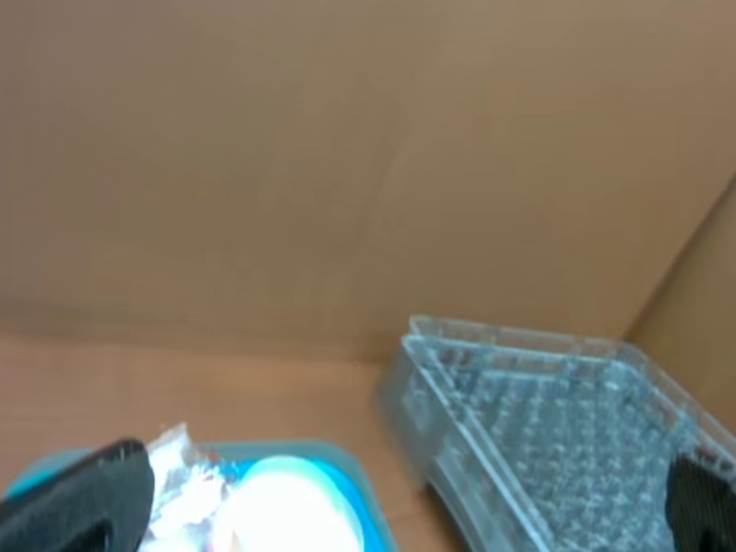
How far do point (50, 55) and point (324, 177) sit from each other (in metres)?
0.27

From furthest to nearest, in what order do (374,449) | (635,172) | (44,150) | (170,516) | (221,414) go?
(635,172), (374,449), (221,414), (44,150), (170,516)

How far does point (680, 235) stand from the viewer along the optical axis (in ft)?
3.08

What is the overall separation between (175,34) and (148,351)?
0.34m

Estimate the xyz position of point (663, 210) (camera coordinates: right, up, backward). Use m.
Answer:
(0.505, 0.112, -0.878)

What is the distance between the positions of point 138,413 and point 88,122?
0.911ft

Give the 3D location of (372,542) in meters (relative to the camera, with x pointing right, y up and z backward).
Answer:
(0.006, -0.248, -0.501)

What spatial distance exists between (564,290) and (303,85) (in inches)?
22.55

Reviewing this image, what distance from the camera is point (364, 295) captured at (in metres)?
0.74

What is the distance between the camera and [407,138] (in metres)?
0.63

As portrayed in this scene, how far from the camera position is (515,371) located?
32.39 inches

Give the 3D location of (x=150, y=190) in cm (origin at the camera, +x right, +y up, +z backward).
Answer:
(-21.8, 8.6, -56.4)

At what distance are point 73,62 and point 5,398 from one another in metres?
0.30

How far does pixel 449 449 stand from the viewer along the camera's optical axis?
573 mm

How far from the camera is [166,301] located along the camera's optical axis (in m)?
0.64

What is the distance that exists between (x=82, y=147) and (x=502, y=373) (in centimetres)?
61.5

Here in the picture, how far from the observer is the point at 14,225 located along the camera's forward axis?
1.775 feet

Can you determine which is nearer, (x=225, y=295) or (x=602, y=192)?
(x=225, y=295)

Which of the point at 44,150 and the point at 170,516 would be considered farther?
the point at 44,150

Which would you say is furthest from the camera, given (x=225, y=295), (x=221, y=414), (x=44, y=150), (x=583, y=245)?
(x=583, y=245)

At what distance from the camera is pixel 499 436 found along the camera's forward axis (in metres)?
0.68

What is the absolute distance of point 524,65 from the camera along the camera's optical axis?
629 millimetres

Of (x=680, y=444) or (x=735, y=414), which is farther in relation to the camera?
(x=735, y=414)
